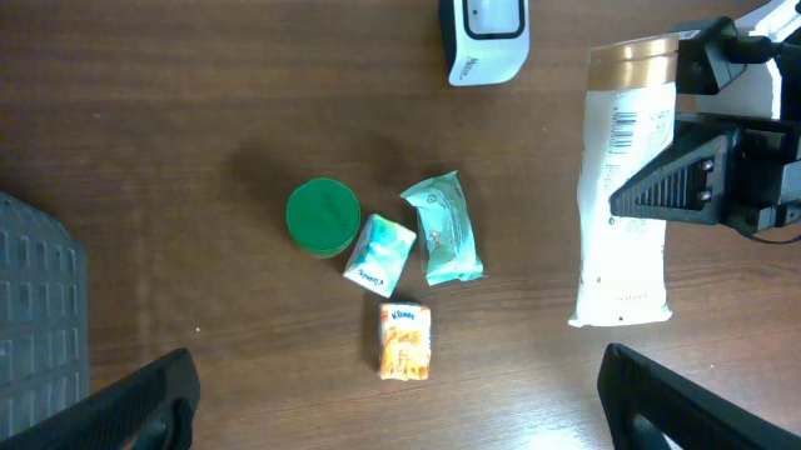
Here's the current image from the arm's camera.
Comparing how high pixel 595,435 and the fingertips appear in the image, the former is lower.
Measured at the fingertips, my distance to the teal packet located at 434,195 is 339 millimetres.
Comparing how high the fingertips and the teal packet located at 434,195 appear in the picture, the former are lower.
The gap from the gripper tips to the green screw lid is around 279 millimetres.
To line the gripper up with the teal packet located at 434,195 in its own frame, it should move 34 millimetres to the right and 86 millimetres down.
